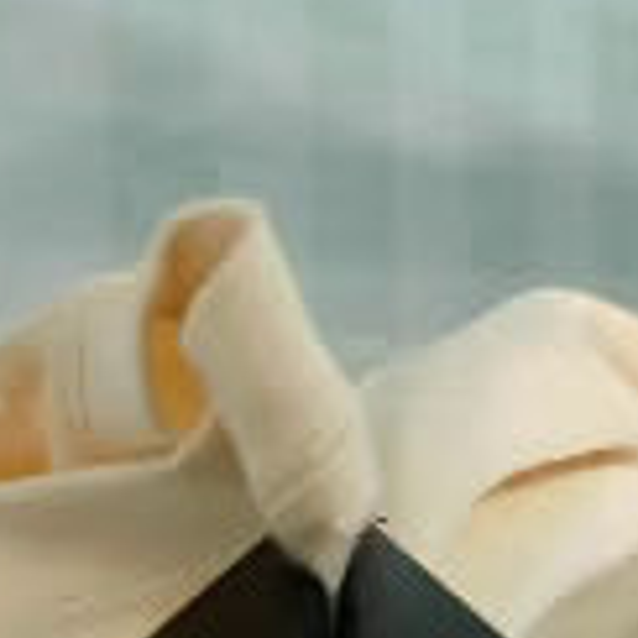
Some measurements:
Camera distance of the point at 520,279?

Estimated at 492mm.

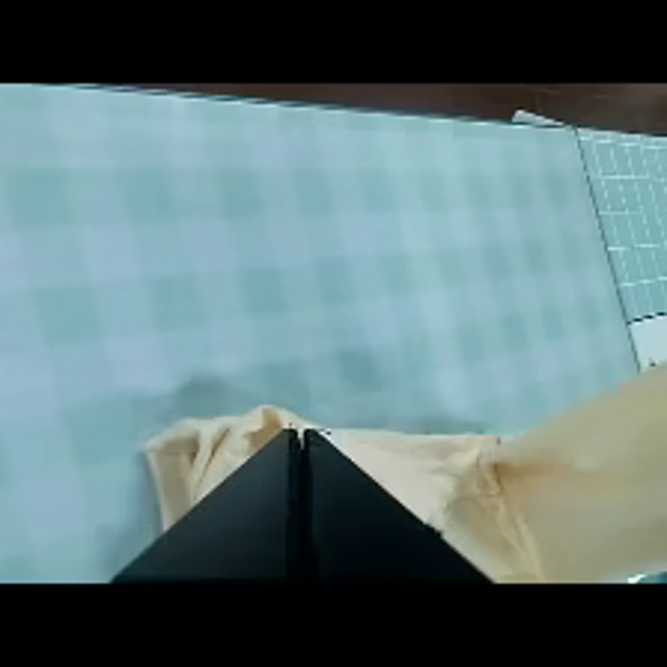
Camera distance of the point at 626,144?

Estimated at 957mm.

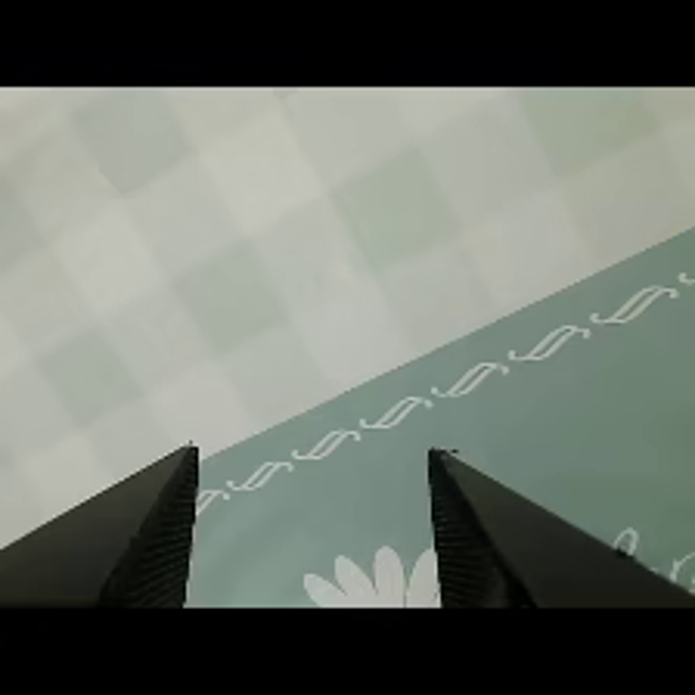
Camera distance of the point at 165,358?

Estimated at 332mm.

